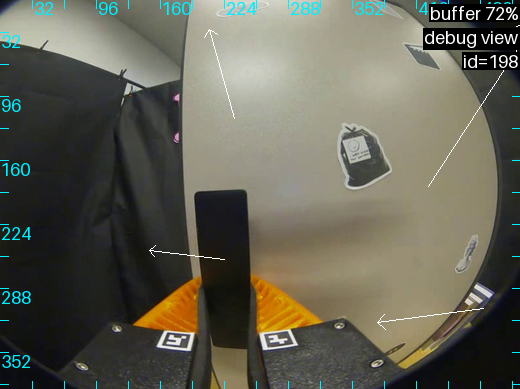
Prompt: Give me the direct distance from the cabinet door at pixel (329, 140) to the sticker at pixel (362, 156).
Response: 3.1 cm.

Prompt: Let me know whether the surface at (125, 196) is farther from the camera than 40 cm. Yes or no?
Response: Yes.

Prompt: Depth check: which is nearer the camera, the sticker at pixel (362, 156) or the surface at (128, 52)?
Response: The sticker at pixel (362, 156).

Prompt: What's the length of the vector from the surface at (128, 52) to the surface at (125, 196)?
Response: 164.7 cm.

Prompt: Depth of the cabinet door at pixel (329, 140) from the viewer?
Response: 16.2 cm.

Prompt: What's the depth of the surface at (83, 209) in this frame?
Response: 73.7 cm.

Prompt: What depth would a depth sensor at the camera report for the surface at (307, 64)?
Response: 16.2 cm.

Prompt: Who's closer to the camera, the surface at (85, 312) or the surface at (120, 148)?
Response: The surface at (85, 312).

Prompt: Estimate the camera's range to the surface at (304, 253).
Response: 16.6 cm.

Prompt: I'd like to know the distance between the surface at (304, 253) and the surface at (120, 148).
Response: 121.4 cm.

